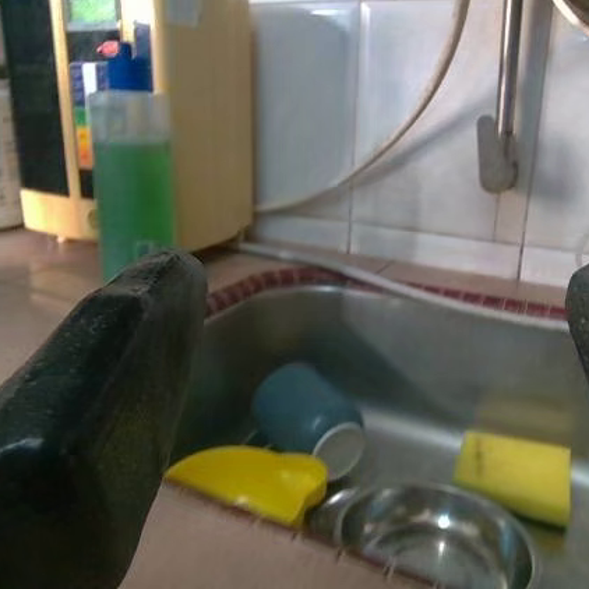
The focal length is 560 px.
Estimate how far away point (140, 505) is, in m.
0.070
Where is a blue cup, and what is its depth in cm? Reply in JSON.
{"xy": [302, 413], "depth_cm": 49.6}
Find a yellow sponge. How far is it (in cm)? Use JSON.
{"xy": [522, 473], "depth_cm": 48.3}
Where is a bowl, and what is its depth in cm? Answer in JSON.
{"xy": [451, 536], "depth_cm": 44.6}
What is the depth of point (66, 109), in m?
0.554
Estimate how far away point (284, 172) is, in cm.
67.3
